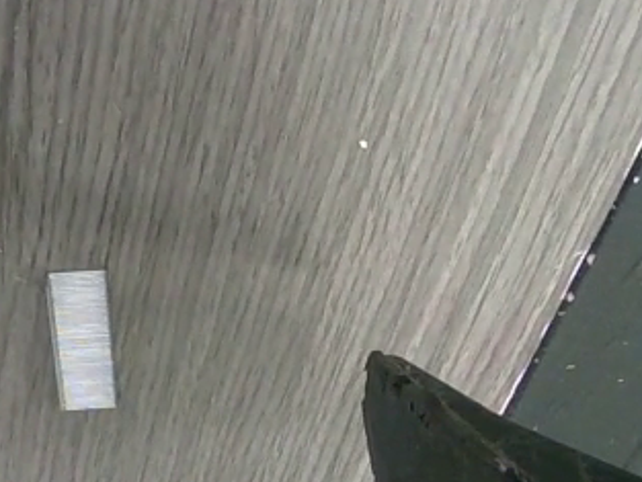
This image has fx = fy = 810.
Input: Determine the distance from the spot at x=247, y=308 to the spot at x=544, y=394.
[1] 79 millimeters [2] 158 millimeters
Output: 1
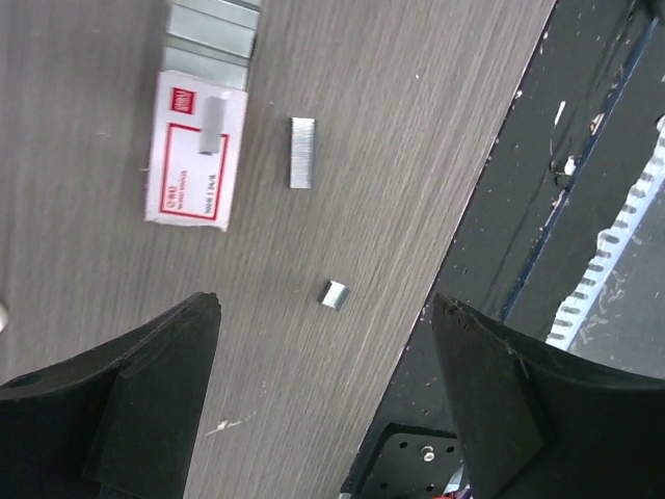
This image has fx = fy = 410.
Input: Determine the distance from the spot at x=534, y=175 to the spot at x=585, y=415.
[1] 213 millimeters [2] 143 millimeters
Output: 1
